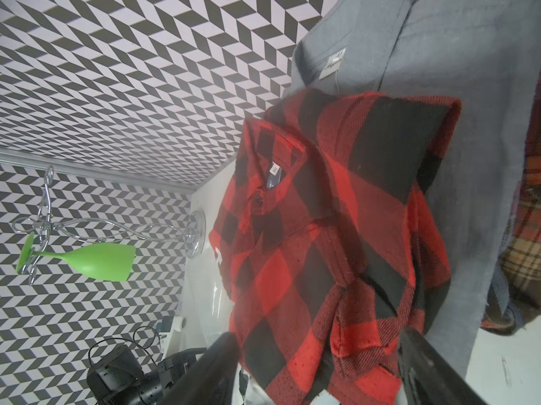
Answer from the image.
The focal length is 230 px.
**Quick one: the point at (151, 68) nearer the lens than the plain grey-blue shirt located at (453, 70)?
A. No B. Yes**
A

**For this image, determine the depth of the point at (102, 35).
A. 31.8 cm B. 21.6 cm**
A

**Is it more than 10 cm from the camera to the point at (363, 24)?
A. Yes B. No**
A

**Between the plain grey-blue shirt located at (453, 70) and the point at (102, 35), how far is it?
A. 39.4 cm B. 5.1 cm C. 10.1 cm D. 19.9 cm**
A

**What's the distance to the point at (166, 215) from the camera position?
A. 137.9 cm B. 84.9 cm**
B

